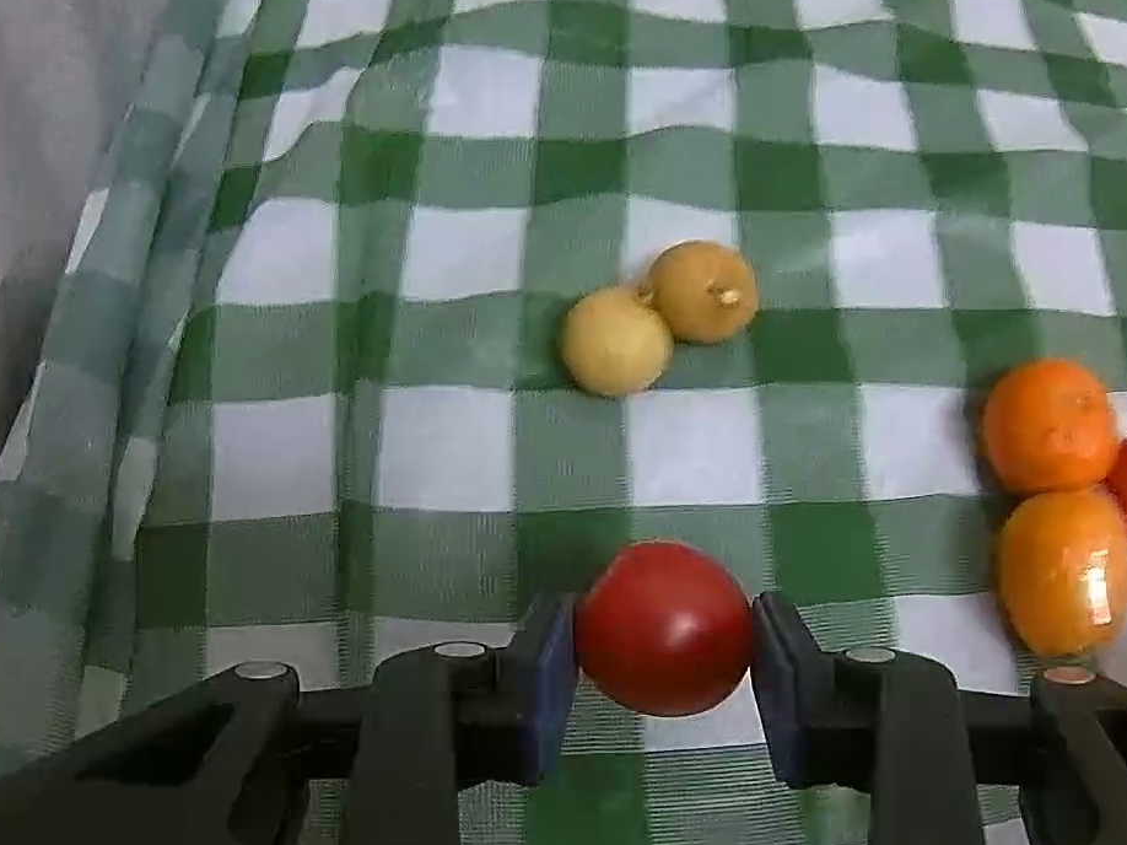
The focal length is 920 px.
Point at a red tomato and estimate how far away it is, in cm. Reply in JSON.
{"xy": [664, 629], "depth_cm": 13.9}
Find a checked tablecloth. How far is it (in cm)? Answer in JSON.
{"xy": [941, 125], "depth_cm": 28.3}
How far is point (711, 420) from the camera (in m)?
0.229
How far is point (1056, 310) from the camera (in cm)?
25.9
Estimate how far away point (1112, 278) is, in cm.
26.6
